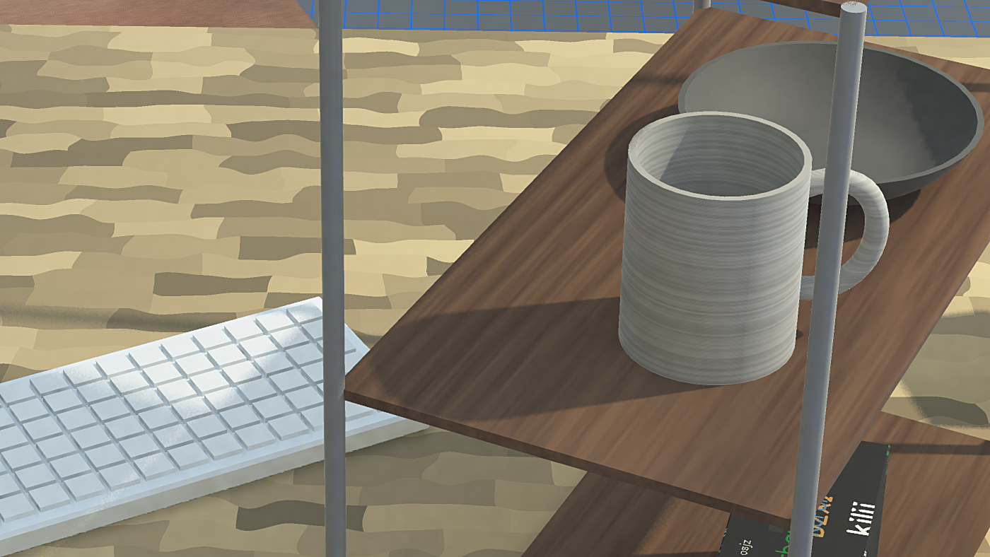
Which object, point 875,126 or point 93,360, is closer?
point 875,126

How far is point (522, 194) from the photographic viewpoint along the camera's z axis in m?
1.246

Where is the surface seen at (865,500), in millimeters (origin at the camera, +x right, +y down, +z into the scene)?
(173, 104, 1287)

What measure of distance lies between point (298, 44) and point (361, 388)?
2.548 ft

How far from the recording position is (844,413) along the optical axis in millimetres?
1102

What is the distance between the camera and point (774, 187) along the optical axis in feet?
3.728

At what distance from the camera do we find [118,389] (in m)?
1.468

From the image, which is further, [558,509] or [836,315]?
[558,509]

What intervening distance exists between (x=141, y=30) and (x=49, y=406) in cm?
47.5

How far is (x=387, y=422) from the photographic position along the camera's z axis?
1.454 m

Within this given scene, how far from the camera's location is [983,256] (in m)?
1.638

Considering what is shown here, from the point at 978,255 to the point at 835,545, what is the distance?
0.150m

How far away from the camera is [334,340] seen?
1.093 meters

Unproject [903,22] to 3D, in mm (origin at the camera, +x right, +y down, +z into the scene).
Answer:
(596, -374, 4033)

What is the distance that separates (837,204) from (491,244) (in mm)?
275

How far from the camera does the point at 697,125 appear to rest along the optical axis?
1134mm
